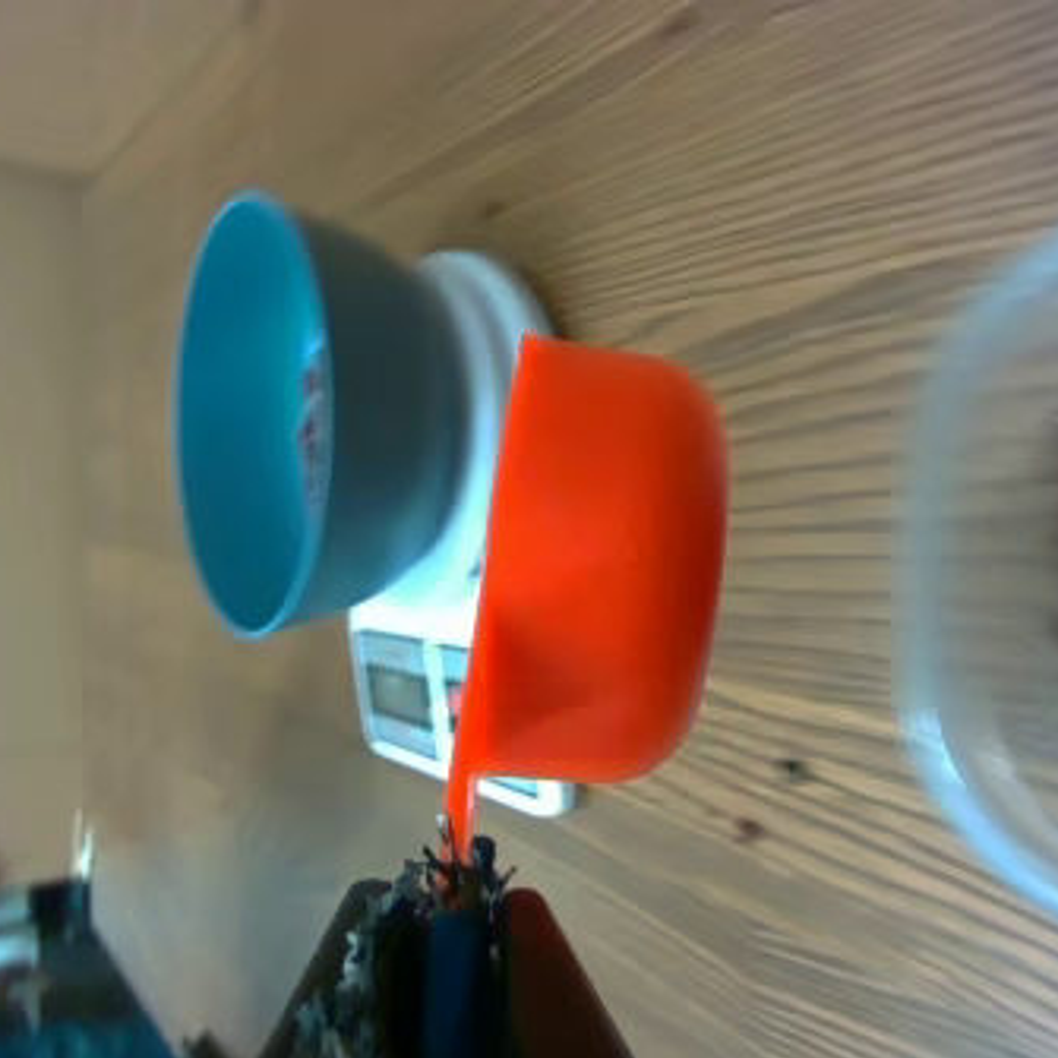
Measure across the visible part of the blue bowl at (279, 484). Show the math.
True span ≈ 13.4 cm
Edge pixels: (320, 222), (320, 614)
Span in the image = 614 − 222 = 392 px
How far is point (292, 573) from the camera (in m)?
0.446
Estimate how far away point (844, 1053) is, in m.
0.288
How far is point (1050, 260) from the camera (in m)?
0.163
